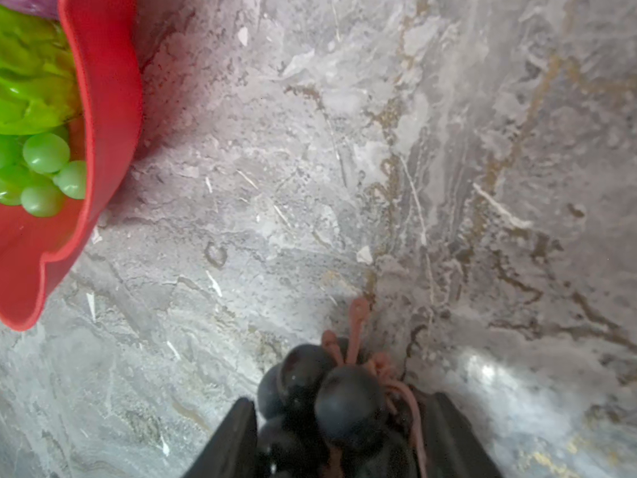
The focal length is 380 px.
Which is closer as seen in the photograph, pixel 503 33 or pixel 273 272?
pixel 503 33

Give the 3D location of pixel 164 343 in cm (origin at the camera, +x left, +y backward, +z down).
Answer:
(8.3, -22.0, 5.2)

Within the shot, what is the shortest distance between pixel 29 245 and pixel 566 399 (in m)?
0.252

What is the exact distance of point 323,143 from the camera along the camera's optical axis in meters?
0.130

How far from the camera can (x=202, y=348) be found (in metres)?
0.200

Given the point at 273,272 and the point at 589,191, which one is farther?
the point at 273,272

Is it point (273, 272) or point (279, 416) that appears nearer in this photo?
point (279, 416)

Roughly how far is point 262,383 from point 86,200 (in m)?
0.076

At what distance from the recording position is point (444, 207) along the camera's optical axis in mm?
110

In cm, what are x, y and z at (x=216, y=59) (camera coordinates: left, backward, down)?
(4.0, -14.9, -6.7)

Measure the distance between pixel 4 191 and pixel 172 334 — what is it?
0.111 metres

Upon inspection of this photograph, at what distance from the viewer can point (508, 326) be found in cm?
10.8

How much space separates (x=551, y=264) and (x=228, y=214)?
0.398ft

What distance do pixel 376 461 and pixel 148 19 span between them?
18.1 cm

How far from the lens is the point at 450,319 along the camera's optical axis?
0.386ft

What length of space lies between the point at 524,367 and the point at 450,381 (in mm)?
24

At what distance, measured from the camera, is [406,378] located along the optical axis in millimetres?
132

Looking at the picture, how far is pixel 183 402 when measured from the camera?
0.221m

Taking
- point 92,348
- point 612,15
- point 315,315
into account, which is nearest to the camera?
point 612,15

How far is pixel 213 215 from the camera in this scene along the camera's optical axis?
0.563 feet

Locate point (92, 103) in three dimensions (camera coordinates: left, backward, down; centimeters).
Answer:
(6.7, -11.5, -3.8)

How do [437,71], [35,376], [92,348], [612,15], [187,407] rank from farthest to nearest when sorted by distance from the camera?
1. [35,376]
2. [92,348]
3. [187,407]
4. [437,71]
5. [612,15]

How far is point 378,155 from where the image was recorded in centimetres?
11.9
